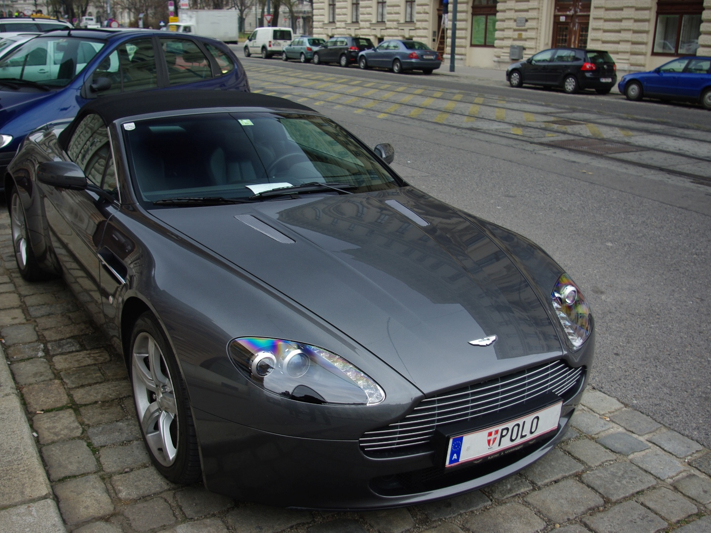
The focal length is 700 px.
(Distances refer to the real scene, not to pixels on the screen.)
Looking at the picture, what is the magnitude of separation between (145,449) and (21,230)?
2633mm

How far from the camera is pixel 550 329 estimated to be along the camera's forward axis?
2.78 metres

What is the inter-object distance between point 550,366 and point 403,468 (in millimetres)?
726

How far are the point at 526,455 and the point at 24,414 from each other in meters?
2.16

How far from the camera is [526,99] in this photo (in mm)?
19717

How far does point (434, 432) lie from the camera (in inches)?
93.3

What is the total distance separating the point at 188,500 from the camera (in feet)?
8.97

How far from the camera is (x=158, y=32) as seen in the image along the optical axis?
8.34 m

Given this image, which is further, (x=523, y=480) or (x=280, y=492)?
(x=523, y=480)

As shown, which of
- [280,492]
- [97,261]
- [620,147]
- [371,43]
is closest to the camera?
[280,492]

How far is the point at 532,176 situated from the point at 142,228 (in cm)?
704

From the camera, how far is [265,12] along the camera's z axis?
76.9 m

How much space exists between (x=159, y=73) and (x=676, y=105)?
55.3ft

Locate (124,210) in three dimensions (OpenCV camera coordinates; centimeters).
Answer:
(-111, -27, 337)

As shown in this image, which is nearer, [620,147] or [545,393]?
[545,393]

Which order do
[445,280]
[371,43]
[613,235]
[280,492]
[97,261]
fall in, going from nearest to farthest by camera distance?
[280,492], [445,280], [97,261], [613,235], [371,43]

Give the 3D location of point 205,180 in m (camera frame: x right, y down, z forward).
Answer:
(-0.76, -0.44, 3.56)

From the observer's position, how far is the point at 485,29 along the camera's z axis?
35.5 meters

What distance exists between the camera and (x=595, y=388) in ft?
12.4

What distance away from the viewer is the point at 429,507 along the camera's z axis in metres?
2.75

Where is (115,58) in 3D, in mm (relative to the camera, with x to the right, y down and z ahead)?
(-2664, -2311, 7813)

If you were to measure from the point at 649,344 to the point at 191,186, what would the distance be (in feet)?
9.49

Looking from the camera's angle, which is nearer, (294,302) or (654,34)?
(294,302)
